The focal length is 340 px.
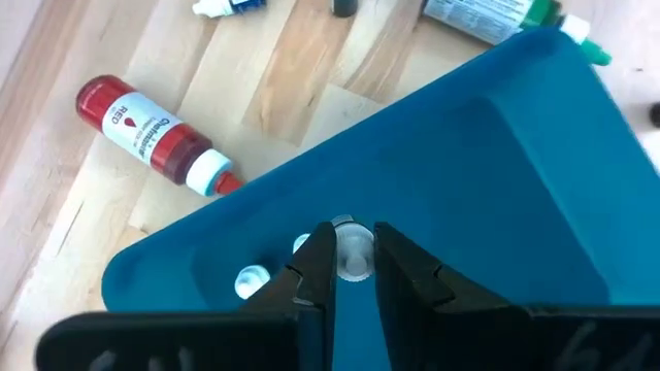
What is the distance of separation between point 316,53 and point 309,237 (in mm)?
172

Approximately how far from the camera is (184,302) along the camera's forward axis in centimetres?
20.7

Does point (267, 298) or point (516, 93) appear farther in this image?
point (516, 93)

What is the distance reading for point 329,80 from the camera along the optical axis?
22.7cm

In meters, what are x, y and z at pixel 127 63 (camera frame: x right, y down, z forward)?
(-0.139, -0.084, 0.231)

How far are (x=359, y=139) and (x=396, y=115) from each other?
0.025 m

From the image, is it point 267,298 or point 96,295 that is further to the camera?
point 96,295

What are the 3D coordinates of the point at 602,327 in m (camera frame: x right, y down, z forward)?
(0.029, 0.015, 0.035)

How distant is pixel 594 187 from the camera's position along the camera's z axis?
0.620 ft

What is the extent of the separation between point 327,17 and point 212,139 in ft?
0.377

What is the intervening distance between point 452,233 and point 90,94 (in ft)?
0.775

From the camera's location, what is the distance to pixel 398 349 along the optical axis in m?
0.079

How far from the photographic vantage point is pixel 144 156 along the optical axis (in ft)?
0.643

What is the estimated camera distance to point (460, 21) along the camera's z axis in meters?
0.212

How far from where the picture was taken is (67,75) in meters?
0.231

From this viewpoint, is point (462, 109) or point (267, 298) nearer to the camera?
point (267, 298)

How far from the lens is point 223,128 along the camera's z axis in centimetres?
22.7

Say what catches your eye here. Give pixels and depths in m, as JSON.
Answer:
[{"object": "red bottle", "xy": [155, 134], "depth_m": 0.193}, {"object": "blue tray", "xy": [495, 155], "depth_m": 0.219}]
